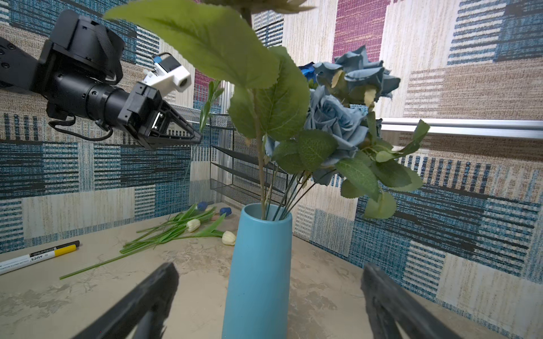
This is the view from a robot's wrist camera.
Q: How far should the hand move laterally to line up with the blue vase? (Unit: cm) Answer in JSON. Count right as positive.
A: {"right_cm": -1.0}
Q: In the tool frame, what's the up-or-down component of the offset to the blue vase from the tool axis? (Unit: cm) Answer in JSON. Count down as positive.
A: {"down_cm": 13.8}
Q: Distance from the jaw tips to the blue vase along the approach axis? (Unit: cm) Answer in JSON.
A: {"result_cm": 9.0}
